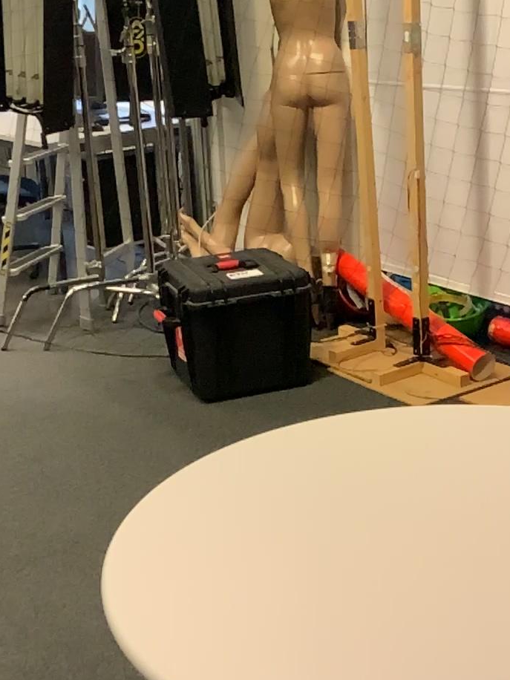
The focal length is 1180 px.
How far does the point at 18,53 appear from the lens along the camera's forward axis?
4.70 meters

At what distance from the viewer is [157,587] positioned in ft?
5.08

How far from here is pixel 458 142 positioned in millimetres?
4325

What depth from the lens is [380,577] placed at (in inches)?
60.5

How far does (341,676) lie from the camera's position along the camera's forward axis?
133 cm

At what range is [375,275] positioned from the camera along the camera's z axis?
459 cm

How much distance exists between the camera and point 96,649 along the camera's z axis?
2704 mm

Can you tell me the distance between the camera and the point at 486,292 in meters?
4.46
